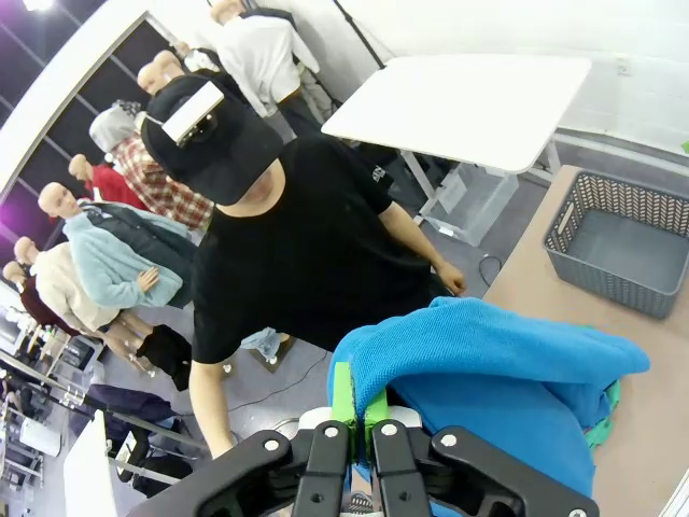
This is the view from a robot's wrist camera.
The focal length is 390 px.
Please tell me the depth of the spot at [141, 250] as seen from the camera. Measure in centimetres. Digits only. 170.3
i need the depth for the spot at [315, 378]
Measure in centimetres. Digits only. 216.0
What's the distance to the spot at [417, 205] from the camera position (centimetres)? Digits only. 242.2
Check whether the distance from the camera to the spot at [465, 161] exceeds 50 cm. Yes.
